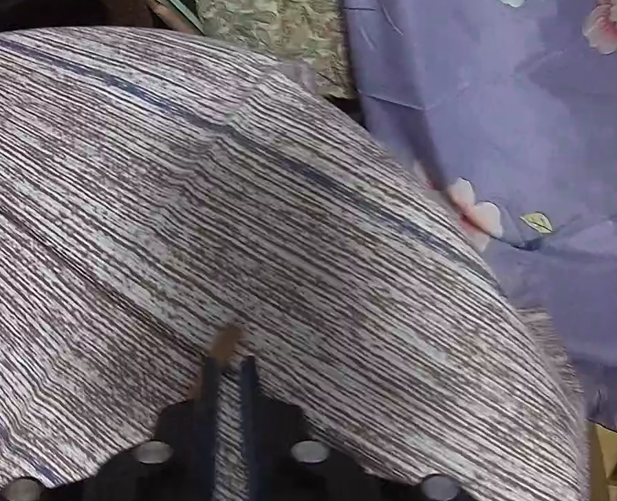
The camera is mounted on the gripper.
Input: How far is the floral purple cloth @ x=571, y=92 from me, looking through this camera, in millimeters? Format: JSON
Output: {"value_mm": 474}
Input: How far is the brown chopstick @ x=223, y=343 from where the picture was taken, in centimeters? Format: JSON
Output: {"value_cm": 14.5}
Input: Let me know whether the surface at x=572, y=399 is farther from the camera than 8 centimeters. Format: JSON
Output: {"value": true}
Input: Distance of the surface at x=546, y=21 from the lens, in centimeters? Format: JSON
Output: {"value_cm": 46.5}
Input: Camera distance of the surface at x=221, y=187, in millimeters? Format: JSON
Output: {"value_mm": 168}
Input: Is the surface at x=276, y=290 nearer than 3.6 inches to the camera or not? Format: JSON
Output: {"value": false}
